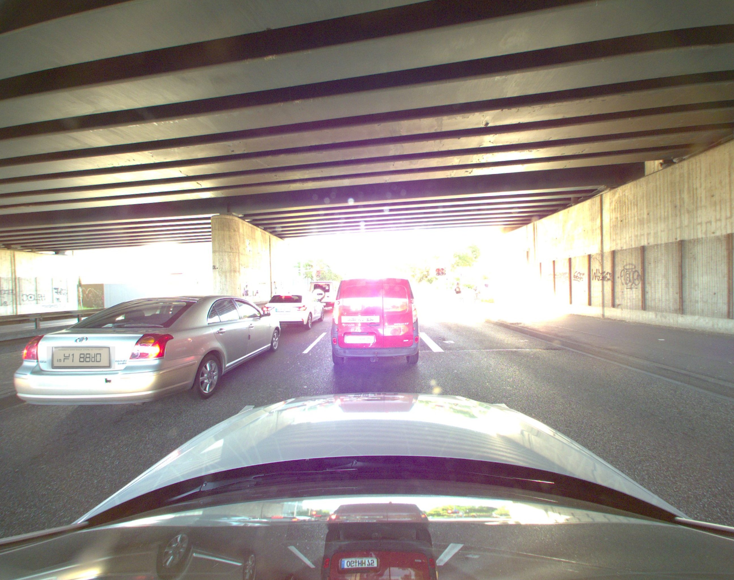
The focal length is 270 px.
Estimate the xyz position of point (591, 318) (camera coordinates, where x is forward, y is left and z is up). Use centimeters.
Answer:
(1020, -816, -110)

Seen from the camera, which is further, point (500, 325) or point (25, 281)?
point (25, 281)

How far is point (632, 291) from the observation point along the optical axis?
9087 mm

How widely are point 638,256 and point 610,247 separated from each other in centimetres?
115

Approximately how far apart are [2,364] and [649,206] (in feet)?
53.7

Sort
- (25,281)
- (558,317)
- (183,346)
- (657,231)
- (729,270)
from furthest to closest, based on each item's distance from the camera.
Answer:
(25,281) → (558,317) → (657,231) → (729,270) → (183,346)

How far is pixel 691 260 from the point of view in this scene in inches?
289

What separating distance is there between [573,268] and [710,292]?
15.9 ft

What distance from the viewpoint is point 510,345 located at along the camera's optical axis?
710 centimetres

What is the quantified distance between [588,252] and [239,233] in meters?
15.1

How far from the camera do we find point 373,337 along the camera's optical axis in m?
5.19

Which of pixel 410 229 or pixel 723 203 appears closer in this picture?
pixel 723 203

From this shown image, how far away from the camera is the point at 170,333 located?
3343 millimetres

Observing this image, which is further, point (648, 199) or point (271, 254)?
point (271, 254)

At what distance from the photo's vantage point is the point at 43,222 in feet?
49.1

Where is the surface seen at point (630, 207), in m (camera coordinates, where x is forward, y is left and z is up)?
(9.08, -8.53, 2.65)

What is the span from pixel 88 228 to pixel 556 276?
984 inches

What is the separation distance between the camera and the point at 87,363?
10.0 ft

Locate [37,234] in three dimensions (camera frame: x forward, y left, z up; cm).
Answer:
(1641, 1997, 321)

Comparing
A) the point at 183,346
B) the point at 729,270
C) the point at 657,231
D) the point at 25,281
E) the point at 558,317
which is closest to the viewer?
the point at 183,346

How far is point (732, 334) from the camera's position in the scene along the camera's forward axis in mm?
6434

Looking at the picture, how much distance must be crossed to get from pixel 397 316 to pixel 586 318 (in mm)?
9134

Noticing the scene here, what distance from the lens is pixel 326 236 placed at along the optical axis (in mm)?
19796
